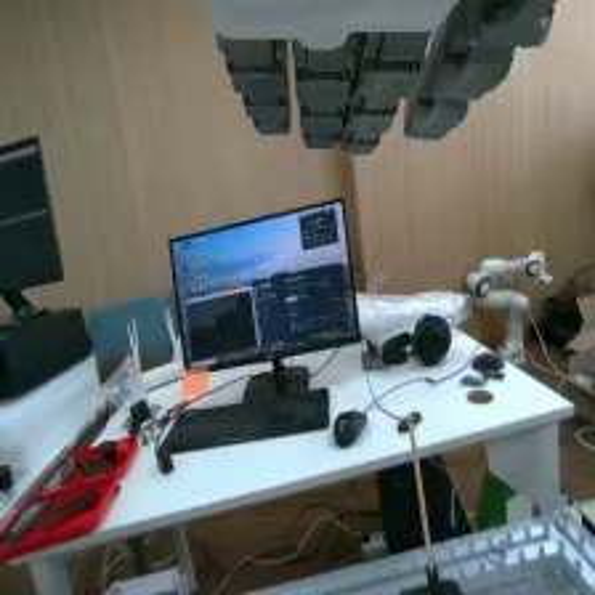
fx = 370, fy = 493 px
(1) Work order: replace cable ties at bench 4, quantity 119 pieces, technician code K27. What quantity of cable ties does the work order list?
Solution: 119 pieces
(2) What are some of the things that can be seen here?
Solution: Monitors, a keyboard, a mouse, headphones, a white robot arm, a red tool or tray, and a white desk.
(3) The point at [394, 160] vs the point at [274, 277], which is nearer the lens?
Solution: the point at [274, 277]
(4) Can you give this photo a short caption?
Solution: A cluttered white desk with a computer, seen from a robot's camera
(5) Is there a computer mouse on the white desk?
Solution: Yes, a black mouse is on the desk.
